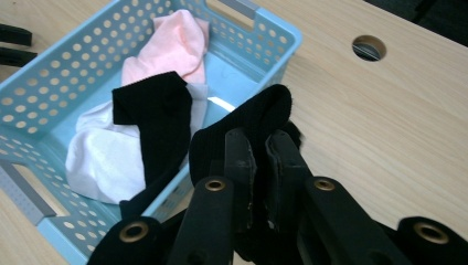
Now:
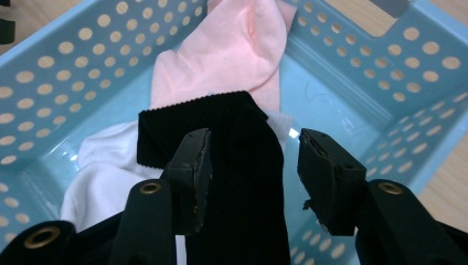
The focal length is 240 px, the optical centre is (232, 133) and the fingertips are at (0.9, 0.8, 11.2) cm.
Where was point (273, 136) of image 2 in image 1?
[187, 92]
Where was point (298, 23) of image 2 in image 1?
[213, 32]
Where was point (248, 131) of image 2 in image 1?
[173, 90]
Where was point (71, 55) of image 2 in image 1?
[69, 60]
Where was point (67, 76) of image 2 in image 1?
[67, 73]
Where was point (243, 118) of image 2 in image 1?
[170, 84]
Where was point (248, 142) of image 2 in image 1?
[174, 96]
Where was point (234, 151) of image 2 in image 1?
[166, 102]
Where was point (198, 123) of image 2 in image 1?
[146, 91]
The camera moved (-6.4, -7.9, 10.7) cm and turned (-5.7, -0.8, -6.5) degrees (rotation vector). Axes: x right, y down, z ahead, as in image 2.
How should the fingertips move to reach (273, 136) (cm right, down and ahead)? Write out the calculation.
Same point in image 1: (187, 92)
Lens distortion: small
Without the rotation = (187, 92) rotated by (5.7, 0.8, 6.5) degrees = (196, 62)
Parallax in x = 196 − 273 = -77 px
Pixels from centre = 196 − 232 = -36 px
Depth = (focal length × move right − pixels from centre × move ahead) ÷ parallax = (240 × (-6.4) − (-36) × 10.7) ÷ (-77) = (-1536 − (-385.2)) ÷ (-77) = -1150.8 ÷ (-77) = 14.9 cm
Right of the camera = (x − centre x) × depth ÷ focal length = (273 − 232) × 14.9 ÷ 240 = 2.5 cm
Down from the camera = (y − centre y) × depth ÷ focal length = (136 − 133) × 14.9 ÷ 240 = 0.2 cm
Offset = (right, down, depth) − fingertips = (2.5, 0.2, 14.9) − (0.9, 0.8, 11.2) = (1.6, -0.6, 3.7) cm
Between the fingers? no
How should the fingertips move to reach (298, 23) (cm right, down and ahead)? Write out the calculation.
Same point in image 1: (213, 32)
Lens distortion: small
Without the rotation = (213, 32) rotated by (5.7, 0.8, 6.5) degrees = (229, 1)
Parallax in x = 229 − 298 = -69 px
Pixels from centre = 229 − 232 = -3 px
Depth = (focal length × move right − pixels from centre × move ahead) ÷ parallax = (240 × (-6.4) − (-3) × 10.7) ÷ (-69) = (-1536 − (-32.1)) ÷ (-69) = -1503.9 ÷ (-69) = 21.8 cm
Right of the camera = (x − centre x) × depth ÷ focal length = (298 − 232) × 21.8 ÷ 240 = 6.0 cm
Down from the camera = (y − centre y) × depth ÷ focal length = (23 − 133) × 21.8 ÷ 240 = -10.0 cm
Offset = (right, down, depth) − fingertips = (6.0, -10.0, 21.8) − (0.9, 0.8, 11.2) = (5.1, -10.8, 10.6) cm
Between the fingers? no
